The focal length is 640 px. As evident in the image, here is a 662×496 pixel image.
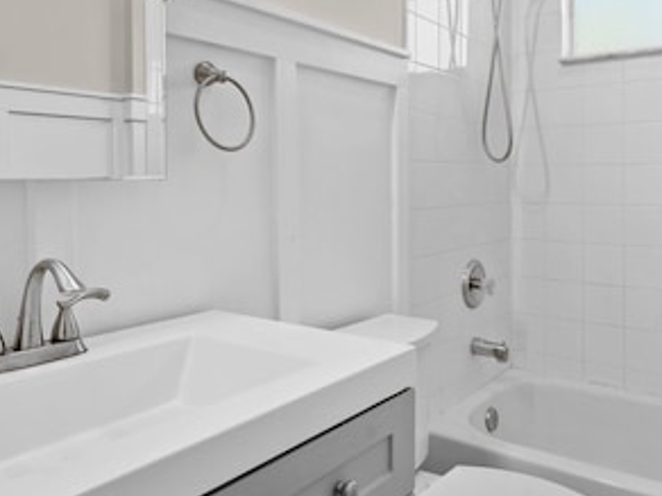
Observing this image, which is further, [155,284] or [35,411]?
[155,284]

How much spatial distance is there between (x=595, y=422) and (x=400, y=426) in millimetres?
1638

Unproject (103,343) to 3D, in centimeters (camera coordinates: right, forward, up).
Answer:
(-38, 113, -15)

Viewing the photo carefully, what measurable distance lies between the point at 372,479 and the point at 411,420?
12cm

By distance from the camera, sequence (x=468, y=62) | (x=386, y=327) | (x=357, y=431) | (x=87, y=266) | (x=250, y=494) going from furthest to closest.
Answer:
(x=468, y=62), (x=386, y=327), (x=87, y=266), (x=357, y=431), (x=250, y=494)

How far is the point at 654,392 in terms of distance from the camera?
2.33m

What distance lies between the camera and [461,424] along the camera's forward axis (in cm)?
207

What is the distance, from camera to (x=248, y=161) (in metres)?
1.45

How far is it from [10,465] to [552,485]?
1222 mm

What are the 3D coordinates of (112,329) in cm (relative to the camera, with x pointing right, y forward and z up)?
(-40, 123, -14)

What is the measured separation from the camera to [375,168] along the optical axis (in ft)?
6.03

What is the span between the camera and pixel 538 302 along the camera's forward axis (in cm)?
258

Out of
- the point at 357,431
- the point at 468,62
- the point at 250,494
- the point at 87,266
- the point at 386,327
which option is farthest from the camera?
the point at 468,62

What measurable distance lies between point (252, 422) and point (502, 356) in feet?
5.10

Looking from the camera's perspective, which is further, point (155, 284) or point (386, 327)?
point (386, 327)

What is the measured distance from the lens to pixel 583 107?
94.0 inches

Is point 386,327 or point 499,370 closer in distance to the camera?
point 386,327

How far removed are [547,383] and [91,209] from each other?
1.90 metres

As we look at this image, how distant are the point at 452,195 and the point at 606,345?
88cm

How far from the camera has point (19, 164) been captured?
105 cm

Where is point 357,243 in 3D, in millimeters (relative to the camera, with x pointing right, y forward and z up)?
(78, 1788, 19)

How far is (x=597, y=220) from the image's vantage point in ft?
7.89

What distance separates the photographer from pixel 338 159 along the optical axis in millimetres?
1708
